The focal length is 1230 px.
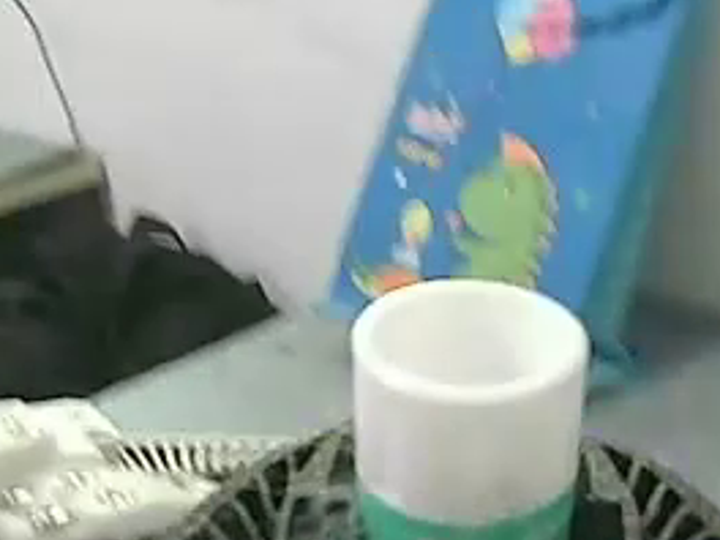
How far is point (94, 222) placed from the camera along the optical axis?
1.443 meters

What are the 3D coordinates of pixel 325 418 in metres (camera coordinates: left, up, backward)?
(0.017, -0.078, -0.658)

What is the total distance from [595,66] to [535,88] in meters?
0.041

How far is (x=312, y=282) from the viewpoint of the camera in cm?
110.5

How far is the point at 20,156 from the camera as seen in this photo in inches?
58.74

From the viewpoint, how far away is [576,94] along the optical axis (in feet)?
2.045

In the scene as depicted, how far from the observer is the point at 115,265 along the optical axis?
1.175 metres

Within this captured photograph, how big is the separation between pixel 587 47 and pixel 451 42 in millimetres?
111

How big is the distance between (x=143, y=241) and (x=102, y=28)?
24.6 centimetres

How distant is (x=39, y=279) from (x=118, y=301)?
0.395 feet

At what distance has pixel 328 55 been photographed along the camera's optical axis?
3.130ft

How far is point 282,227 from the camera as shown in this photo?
1.116m

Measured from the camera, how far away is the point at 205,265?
3.825ft

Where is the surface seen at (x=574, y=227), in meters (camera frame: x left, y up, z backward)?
(-0.106, 0.021, -0.603)
